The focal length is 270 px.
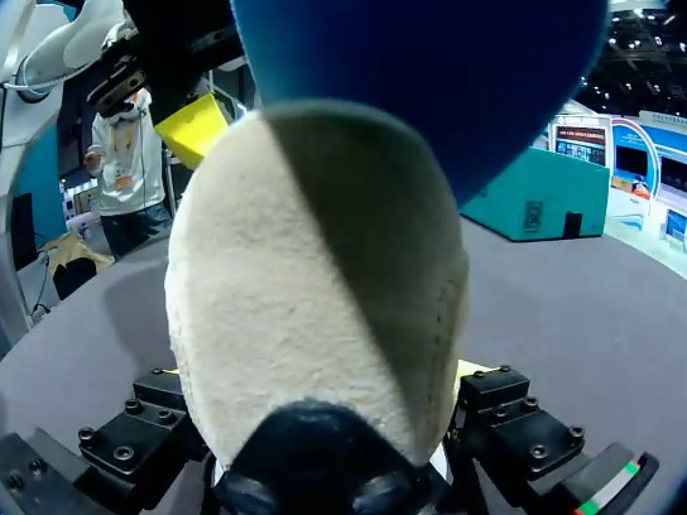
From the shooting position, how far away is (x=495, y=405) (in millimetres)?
62

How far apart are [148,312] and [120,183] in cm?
113.6

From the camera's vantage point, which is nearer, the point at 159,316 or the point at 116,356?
the point at 116,356

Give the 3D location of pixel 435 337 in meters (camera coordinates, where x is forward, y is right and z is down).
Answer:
(0.053, 0.020, 0.017)

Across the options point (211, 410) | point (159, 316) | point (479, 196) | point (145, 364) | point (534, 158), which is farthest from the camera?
point (479, 196)

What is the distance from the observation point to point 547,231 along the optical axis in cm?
33.2

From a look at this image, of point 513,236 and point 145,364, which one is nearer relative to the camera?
point 145,364

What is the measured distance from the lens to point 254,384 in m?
0.046

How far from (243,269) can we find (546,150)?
0.420 meters

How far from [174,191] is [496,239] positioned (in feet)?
6.732

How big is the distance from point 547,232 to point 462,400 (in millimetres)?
396

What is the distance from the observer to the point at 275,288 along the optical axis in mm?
47

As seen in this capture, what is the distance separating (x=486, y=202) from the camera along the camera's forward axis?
0.389 m

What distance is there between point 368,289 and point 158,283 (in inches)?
11.60

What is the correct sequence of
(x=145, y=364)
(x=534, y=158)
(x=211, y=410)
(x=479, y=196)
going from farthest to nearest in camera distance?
(x=479, y=196) → (x=534, y=158) → (x=145, y=364) → (x=211, y=410)

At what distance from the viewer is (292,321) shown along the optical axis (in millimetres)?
47

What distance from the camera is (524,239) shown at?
333mm

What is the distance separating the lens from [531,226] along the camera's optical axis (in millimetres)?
325

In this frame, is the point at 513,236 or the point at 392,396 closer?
the point at 392,396

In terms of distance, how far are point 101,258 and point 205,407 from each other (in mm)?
2032

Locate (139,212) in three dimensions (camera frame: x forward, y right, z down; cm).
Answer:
(101.3, -98.5, -22.4)

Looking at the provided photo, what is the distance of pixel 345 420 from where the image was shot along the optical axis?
0.045 meters

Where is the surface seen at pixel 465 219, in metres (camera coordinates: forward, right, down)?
(0.457, 0.225, -0.071)
